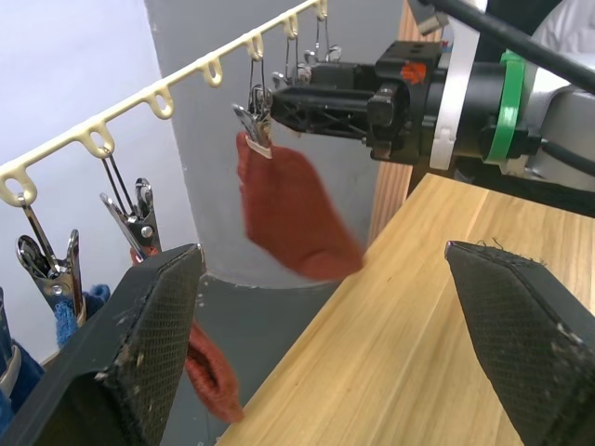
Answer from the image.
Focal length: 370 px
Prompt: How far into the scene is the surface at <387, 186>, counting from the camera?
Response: 53.1 cm.

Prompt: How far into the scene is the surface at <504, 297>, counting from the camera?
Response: 7.7 cm.

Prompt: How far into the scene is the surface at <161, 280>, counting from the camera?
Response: 7.5 cm.

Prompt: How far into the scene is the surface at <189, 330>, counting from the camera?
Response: 9.2 cm.

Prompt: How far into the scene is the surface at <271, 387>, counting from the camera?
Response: 30.1 cm.

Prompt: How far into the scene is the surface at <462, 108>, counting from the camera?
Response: 17.0 cm.

